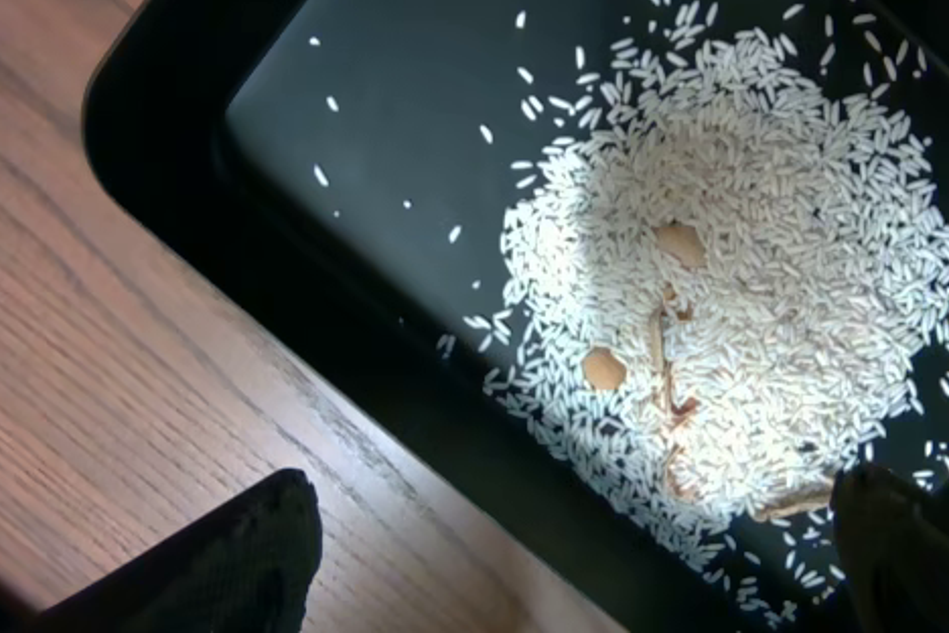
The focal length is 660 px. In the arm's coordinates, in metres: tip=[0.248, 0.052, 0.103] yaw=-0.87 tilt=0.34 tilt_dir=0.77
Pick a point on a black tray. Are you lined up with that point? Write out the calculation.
Black tray: at (211, 183)
Where the gripper would land: (576, 336)
Gap right in the picture ≈ -0.113 m
Gap up in the picture ≈ 0.046 m
Picture right, in the arm's axes = (cos(yaw), sin(yaw)) = (cos(-0.87), sin(-0.87)) = (0.645, -0.764)
Picture up, in the arm's axes = (-sin(yaw), cos(yaw)) = (0.764, 0.645)
Move = gap right × picture right + gap up × picture up = -0.113 × (0.645, -0.764) + 0.046 × (0.764, 0.645) = (-0.038, 0.116) m
Target = tip + move = (0.248, 0.052) + (-0.038, 0.116) = (0.210, 0.168) m
Length of the move = √((-0.038)² + 0.116²) = 0.122 m
Lined up (within 0.02 m)? 0.122 ≥ 0.02, so no
